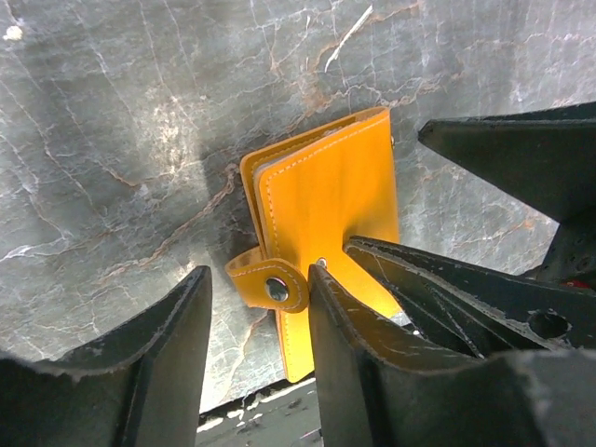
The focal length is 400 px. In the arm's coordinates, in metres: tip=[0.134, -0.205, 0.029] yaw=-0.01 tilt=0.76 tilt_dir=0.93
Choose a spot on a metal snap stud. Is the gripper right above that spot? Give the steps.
Metal snap stud: at (277, 291)
Spot straight below the gripper: (258, 275)
Error right in the image ~ 0.003 m
Error up in the image ~ -0.003 m
Image right, in the arm's axes = (cos(yaw), sin(yaw)) = (cos(-0.01), sin(-0.01)) = (1.000, -0.010)
Image up, in the arm's axes = (-sin(yaw), cos(yaw)) = (0.010, 1.000)
Move = error right * image right + error up * image up = 0.003 * (1.000, -0.010) + (-0.003) * (0.010, 1.000) = (0.003, -0.003) m
Target = tip + move = (0.134, -0.205) + (0.003, -0.003) = (0.137, -0.208) m
Distance to move = sqrt(0.003**2 + (-0.003)**2) = 0.004 m
Lined up (within 0.02 m)? 0.004 < 0.02, so yes
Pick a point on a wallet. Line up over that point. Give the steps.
Wallet: at (318, 177)
Spot straight below the gripper: (258, 275)
Error right in the image ~ 0.026 m
Error up in the image ~ 0.034 m
Image right, in the arm's axes = (cos(yaw), sin(yaw)) = (cos(-0.01), sin(-0.01)) = (1.000, -0.010)
Image up, in the arm's axes = (-sin(yaw), cos(yaw)) = (0.010, 1.000)
Move = error right * image right + error up * image up = 0.026 * (1.000, -0.010) + 0.034 * (0.010, 1.000) = (0.026, 0.034) m
Target = tip + move = (0.134, -0.205) + (0.026, 0.034) = (0.160, -0.171) m
Distance to move = sqrt(0.026**2 + 0.034**2) = 0.043 m
Lined up to begin with (within 0.02 m)? 0.043 >= 0.02, so no
